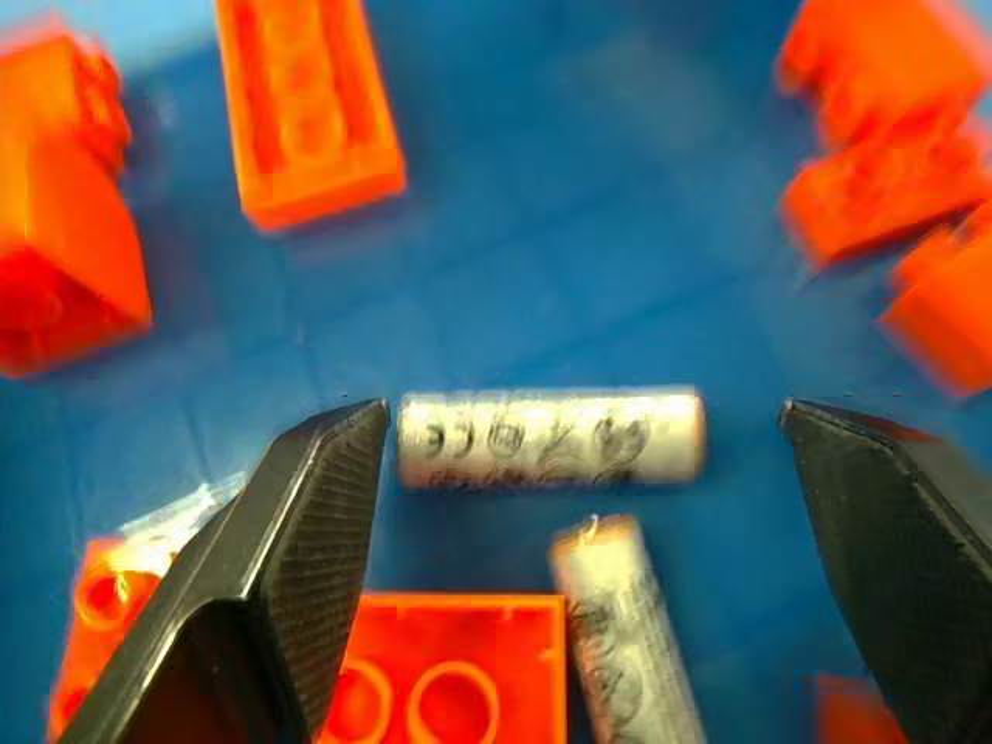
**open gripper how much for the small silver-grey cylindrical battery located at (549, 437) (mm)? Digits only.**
16

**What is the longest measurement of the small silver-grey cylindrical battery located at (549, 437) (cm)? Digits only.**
5.2

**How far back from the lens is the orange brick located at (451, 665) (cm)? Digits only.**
9.0

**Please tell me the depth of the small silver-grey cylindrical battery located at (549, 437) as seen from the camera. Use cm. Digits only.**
10.3

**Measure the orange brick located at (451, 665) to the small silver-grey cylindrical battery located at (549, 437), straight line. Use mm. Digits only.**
38

